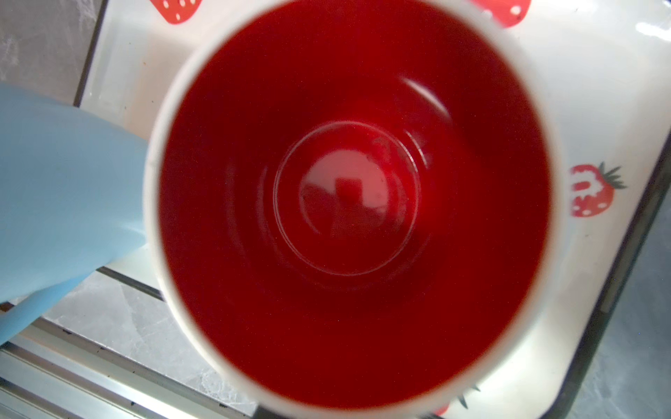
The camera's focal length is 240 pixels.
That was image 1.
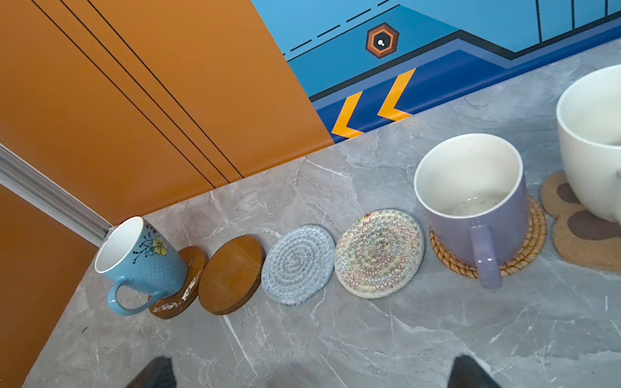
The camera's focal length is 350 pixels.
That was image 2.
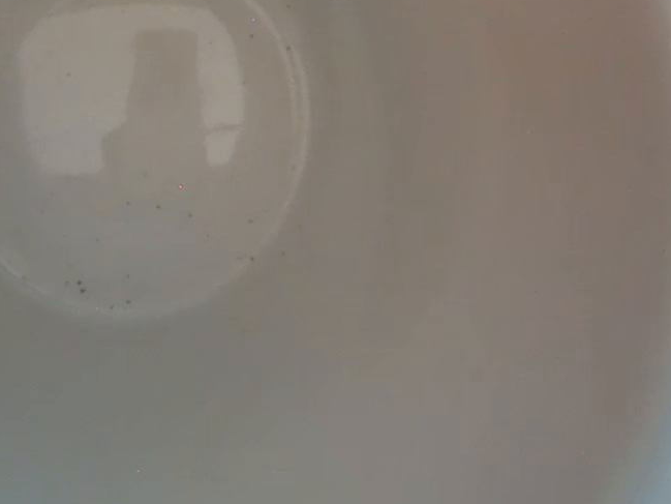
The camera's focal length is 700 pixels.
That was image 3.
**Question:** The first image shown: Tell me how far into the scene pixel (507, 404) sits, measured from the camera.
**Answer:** approx. 14.9 cm

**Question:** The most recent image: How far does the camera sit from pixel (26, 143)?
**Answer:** approx. 11.5 cm

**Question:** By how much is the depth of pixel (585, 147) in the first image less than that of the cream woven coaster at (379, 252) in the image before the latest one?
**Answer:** 24.8 cm

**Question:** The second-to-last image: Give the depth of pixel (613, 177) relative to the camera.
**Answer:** approx. 23.7 cm

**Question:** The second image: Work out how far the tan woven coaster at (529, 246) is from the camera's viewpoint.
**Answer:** approx. 31.7 cm

